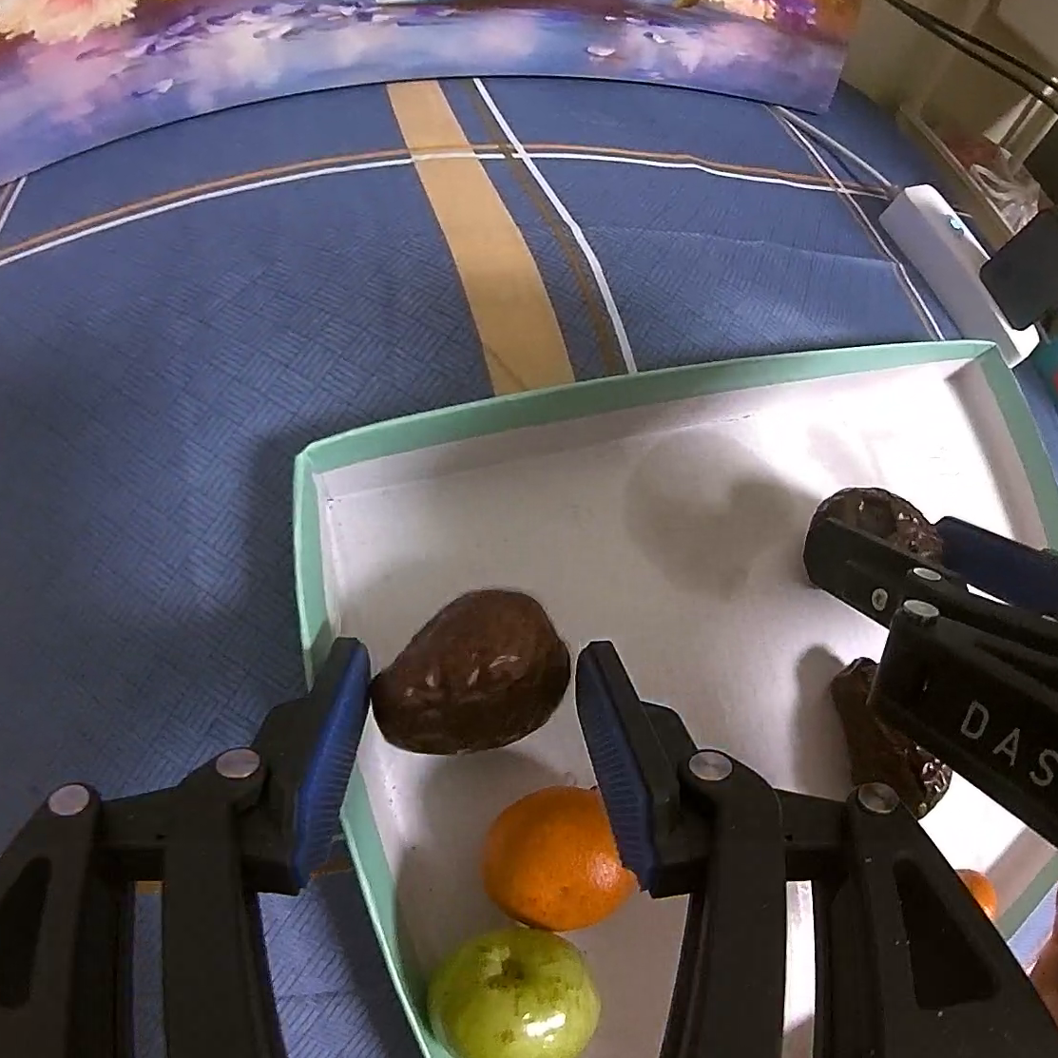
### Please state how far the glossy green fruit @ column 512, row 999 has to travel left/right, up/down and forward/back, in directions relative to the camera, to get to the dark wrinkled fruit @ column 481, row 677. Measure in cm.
0.6 centimeters left; 5.9 centimeters up; 3.0 centimeters forward

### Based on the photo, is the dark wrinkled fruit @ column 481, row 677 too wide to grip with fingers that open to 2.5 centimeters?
Yep

